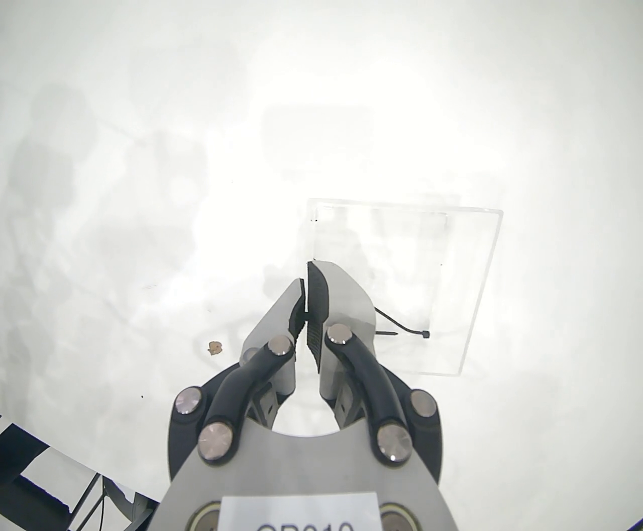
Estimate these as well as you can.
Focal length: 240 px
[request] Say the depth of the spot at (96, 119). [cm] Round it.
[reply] ~16 cm
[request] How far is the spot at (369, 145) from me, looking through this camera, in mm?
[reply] ~150 mm
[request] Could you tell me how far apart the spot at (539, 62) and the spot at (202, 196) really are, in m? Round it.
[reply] ~0.23 m
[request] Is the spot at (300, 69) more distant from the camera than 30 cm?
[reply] No
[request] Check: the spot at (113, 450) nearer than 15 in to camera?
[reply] Yes
